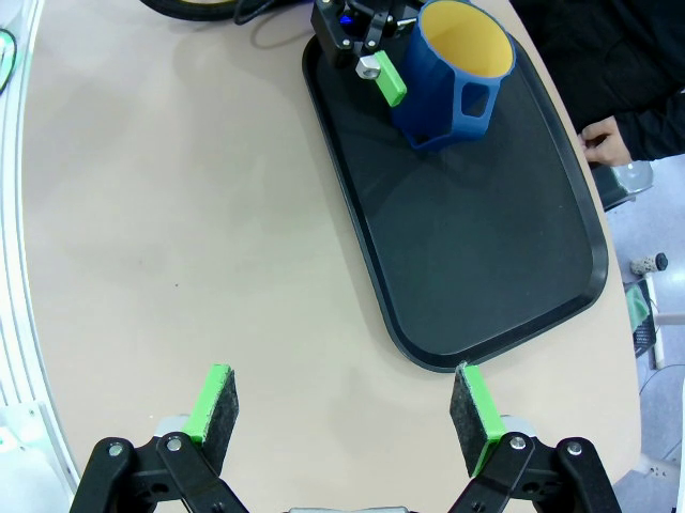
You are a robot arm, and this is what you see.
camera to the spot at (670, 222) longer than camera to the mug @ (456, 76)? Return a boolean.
True
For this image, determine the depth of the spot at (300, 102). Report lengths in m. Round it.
0.33 m
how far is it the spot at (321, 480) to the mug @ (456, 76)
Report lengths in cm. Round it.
33 cm
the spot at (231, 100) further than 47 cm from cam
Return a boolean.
False
